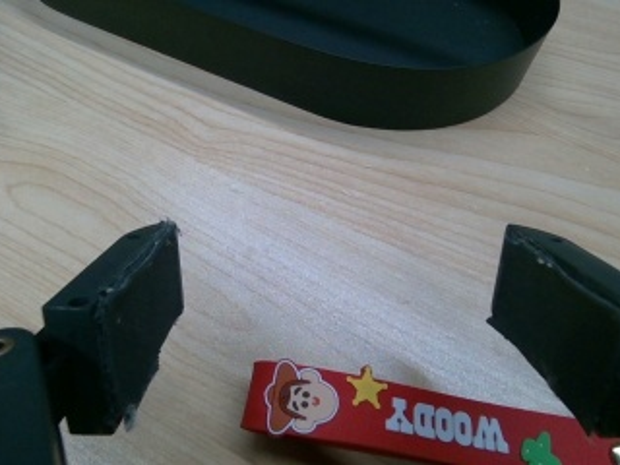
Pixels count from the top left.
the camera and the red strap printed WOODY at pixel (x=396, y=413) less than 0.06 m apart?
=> nope
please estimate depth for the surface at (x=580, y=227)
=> It's roughly 0.155 m from the lens.
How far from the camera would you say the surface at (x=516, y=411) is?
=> Somewhere near 0.111 m.
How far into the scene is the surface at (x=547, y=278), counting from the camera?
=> Roughly 0.080 m.
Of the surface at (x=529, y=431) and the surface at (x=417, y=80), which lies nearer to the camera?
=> The surface at (x=529, y=431) is closer.
